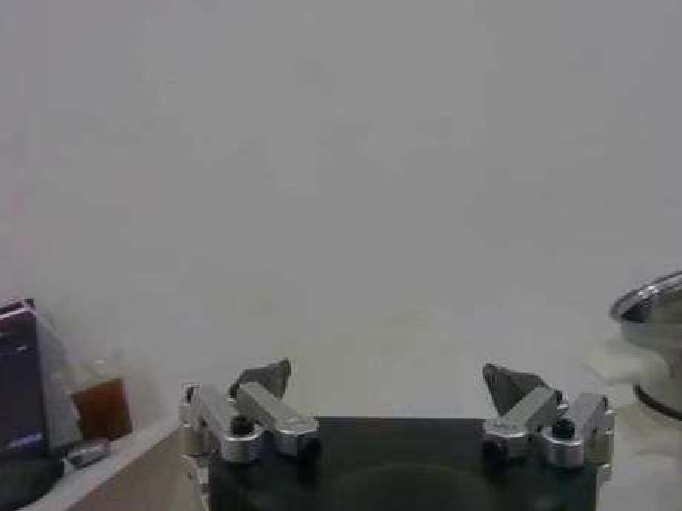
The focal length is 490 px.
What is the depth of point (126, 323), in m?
0.835
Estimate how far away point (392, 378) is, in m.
0.772
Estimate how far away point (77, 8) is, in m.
0.850
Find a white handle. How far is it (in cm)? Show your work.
Position in the image: (626, 365)
Edge pixels: (586, 362), (664, 362)
Size in the image = 664 - 586 = 78 px
Actual size ≈ 6.3 cm
Distance from the camera = focal length · actual size / size in the image = 490 · 6.3 / 78 = 39.6 cm
